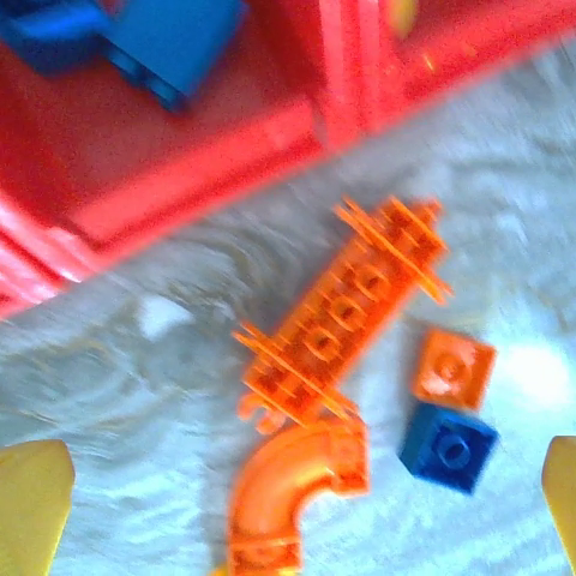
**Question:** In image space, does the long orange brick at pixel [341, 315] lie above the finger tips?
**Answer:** yes

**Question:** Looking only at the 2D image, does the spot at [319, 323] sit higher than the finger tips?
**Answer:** yes

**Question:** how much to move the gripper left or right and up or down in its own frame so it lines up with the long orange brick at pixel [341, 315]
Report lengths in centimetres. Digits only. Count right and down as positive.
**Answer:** +1.5, +2.2

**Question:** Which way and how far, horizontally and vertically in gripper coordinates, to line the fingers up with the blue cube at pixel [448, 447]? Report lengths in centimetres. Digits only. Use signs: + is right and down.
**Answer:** +6.3, +7.9

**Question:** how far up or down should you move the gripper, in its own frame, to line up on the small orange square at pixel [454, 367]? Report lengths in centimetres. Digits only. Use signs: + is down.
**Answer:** +5.3

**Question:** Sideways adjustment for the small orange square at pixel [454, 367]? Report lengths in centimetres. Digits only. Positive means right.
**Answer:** +6.8

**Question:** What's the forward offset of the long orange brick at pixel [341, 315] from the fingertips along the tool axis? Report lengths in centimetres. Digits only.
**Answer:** 10.2

